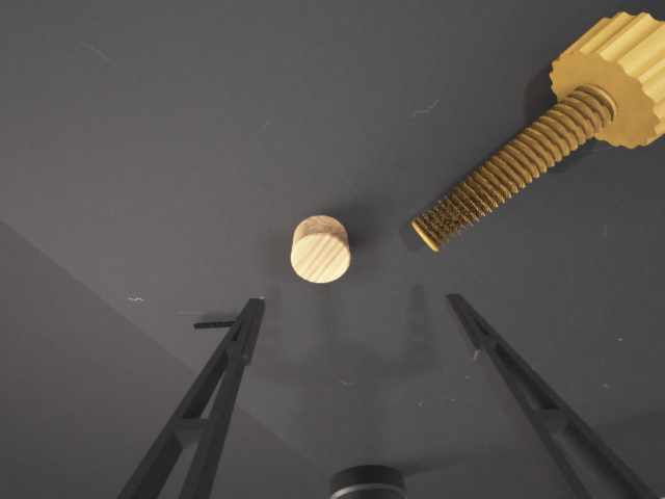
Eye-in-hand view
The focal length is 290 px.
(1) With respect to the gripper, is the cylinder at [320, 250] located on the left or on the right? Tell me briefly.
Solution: Relative to the end effector, the cylinder at [320, 250] falls on the left.
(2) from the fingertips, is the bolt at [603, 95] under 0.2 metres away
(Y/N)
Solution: Y
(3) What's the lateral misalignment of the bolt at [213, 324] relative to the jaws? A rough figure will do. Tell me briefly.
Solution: The side-to-side move that centers the gripper on the bolt at [213, 324] is 0.09 metres left.
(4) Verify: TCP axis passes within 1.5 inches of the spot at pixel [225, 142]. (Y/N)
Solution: N
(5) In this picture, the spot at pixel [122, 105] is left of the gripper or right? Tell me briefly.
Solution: To reach the spot at pixel [122, 105], the hand has to go left.
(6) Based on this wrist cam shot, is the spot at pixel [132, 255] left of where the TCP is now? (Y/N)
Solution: Y
